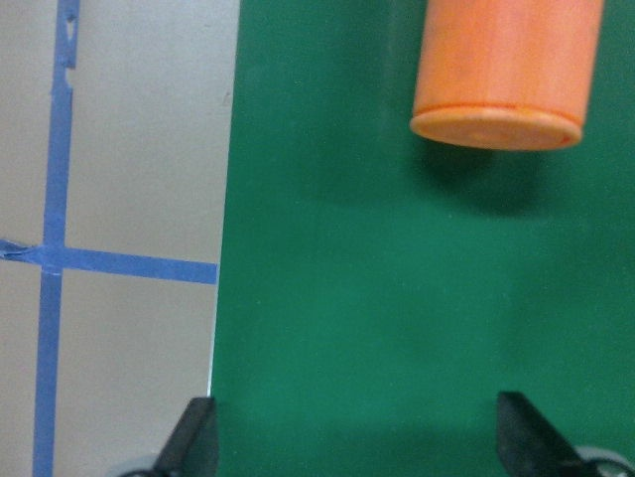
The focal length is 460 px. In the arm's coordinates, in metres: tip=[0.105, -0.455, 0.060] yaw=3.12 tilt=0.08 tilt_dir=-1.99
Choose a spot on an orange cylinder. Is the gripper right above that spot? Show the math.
Orange cylinder: pixel (506, 65)
Where the gripper would land: (353, 404)
Offset right in the picture ≈ 0.036 m
Offset up in the picture ≈ 0.102 m
Picture right, in the arm's axes = (cos(yaw), sin(yaw)) = (cos(3.12), sin(3.12)) = (-1.000, 0.022)
Picture up, in the arm's axes = (-sin(yaw), cos(yaw)) = (-0.022, -1.000)
Move = offset right × picture right + offset up × picture up = 0.036 × (-1.000, 0.022) + 0.102 × (-0.022, -1.000) = (-0.038, -0.101) m
Target = tip + move = (0.105, -0.455) + (-0.038, -0.101) = (0.067, -0.556) m
Length of the move = √((-0.038)² + (-0.101)²) = 0.108 m
Lined up (within 0.02 m)? 0.108 ≥ 0.02, so no
